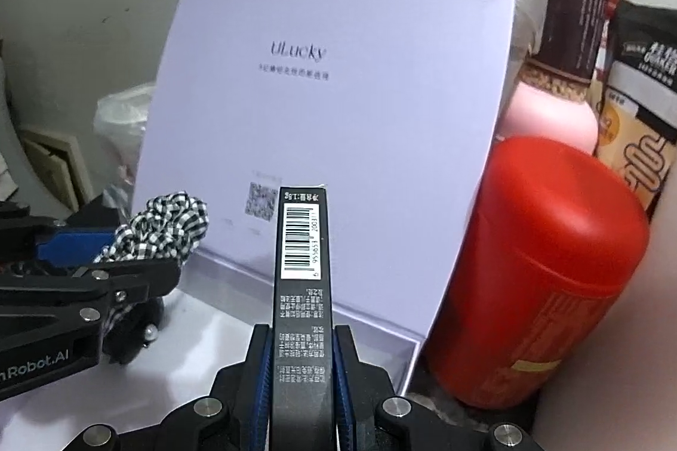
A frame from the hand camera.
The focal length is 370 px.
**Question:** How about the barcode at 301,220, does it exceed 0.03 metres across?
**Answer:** No

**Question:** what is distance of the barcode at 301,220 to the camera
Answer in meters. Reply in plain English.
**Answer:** About 0.132 metres.

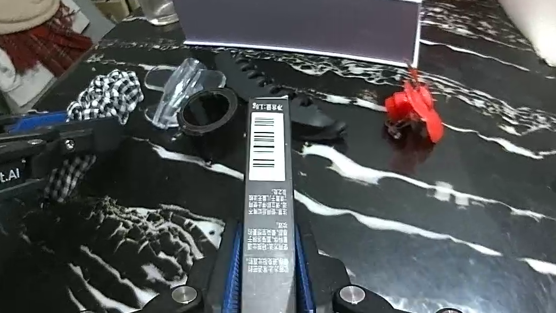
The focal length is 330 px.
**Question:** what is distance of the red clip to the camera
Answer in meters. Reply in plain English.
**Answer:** About 0.177 metres.

